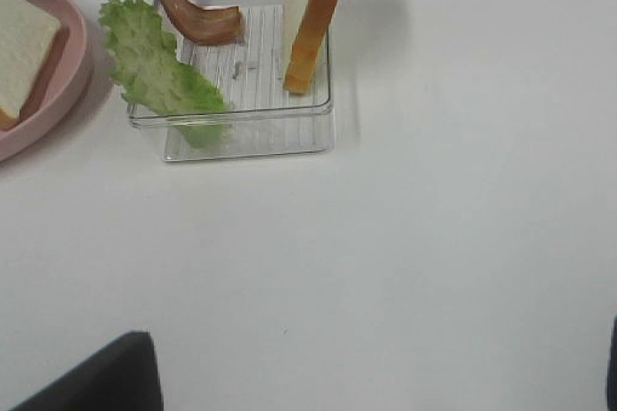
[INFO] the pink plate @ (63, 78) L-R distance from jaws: 22.8 centimetres left
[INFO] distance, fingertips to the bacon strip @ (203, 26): 43.1 centimetres
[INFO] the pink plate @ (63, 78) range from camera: 46.3 centimetres
